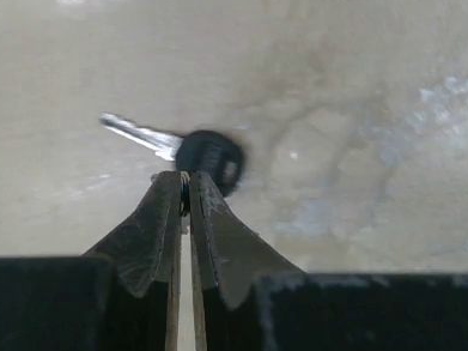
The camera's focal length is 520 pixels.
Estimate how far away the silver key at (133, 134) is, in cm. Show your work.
Real span ≈ 3.4 cm
Edge pixels: (102, 124), (176, 149)
Apparent span = √((176 - 102)² + (149 - 124)²) = 78 px
Distance from the camera = focal length · real span / apparent span = 520 · 3.4 / 78 = 22.7 cm
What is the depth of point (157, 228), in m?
0.10
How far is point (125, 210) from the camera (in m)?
0.23
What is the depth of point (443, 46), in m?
0.18
